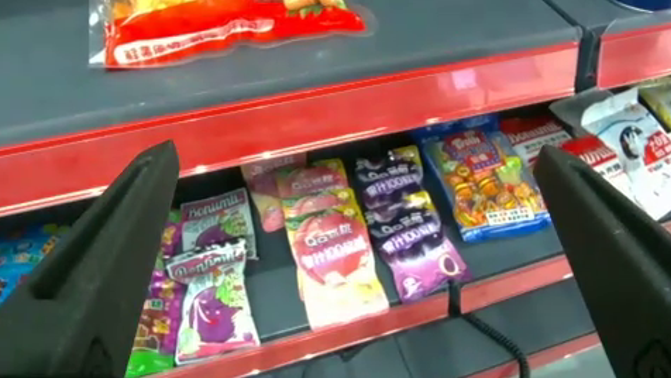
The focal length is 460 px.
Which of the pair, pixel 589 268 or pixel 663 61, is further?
pixel 663 61

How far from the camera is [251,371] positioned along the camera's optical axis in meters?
0.634

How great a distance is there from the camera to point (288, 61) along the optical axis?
311mm

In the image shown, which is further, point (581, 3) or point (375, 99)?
point (581, 3)

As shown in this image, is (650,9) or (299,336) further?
(299,336)

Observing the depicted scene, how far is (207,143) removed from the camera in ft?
0.950

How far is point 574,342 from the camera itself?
1.058m

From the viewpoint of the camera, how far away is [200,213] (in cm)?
72.4

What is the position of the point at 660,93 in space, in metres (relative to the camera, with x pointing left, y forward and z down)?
(-0.641, 0.931, -0.188)

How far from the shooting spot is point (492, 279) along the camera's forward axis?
0.693 meters

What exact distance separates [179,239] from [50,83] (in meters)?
0.426

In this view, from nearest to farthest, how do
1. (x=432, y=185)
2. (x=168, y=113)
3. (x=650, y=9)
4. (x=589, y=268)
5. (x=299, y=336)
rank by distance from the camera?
(x=589, y=268) < (x=168, y=113) < (x=650, y=9) < (x=299, y=336) < (x=432, y=185)

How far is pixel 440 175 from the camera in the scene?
0.755 metres

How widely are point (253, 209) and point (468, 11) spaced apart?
480 mm

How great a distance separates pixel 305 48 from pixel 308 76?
0.031 meters

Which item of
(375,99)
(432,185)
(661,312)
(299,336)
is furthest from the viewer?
(432,185)

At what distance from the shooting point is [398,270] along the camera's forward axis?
673 millimetres

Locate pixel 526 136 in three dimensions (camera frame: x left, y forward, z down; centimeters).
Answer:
(-34.3, 84.4, -9.4)

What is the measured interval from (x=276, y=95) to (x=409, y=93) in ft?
0.301

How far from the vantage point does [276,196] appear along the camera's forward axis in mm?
746

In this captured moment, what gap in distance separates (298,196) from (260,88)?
444 millimetres

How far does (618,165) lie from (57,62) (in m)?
0.814

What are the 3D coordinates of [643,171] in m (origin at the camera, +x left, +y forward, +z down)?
(-0.515, 0.790, -0.029)
